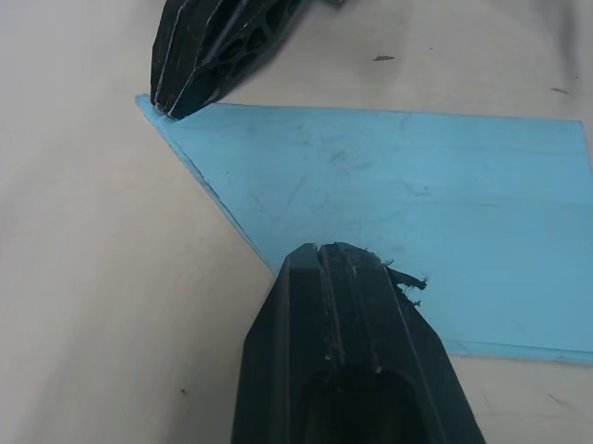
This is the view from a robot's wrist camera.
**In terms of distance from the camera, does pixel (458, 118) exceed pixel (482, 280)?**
Yes.

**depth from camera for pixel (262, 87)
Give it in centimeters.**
12.1 cm.

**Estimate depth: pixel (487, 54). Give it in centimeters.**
13.0 cm.

